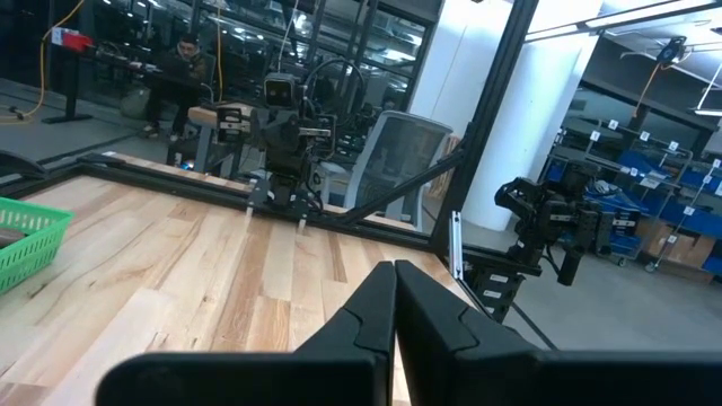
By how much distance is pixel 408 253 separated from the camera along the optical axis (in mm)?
781

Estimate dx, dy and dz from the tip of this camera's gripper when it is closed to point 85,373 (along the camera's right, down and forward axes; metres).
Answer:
(-0.235, 0.116, 0.182)

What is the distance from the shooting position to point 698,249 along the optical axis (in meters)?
4.23

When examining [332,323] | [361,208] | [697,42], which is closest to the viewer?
[332,323]

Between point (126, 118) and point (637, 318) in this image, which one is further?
point (126, 118)

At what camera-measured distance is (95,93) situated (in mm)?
3934

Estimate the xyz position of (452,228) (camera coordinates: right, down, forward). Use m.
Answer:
(0.193, 0.047, 0.789)

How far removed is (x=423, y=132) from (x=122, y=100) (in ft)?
12.10

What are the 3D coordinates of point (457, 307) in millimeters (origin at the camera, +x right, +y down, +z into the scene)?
(19, 21, 74)

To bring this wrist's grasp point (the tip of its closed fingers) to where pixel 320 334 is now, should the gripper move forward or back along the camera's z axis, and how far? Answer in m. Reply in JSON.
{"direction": "back", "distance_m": 0.045}

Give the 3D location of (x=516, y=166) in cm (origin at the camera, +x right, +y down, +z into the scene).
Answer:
(156.0, -41.2, 371.9)

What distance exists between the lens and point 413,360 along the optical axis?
0.08m

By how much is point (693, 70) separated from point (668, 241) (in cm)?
188.8

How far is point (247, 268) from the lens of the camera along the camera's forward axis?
20.70 inches

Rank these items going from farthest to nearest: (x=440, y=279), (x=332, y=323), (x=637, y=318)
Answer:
(x=637, y=318), (x=440, y=279), (x=332, y=323)

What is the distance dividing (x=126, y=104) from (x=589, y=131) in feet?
16.84

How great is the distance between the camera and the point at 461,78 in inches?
155.04

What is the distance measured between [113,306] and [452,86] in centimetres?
405.2

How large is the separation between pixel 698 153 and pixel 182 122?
223.43 inches

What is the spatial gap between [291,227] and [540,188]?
0.56 metres

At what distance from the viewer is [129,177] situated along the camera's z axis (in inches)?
27.25

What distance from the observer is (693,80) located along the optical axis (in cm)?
385.1

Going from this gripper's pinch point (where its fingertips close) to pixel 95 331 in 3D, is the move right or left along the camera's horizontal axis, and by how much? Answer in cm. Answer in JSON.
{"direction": "left", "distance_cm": 26.0}

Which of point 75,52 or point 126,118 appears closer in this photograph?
point 75,52

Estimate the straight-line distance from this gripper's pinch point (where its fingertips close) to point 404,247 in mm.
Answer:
703

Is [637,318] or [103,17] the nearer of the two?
[637,318]

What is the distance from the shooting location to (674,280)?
185.98 inches
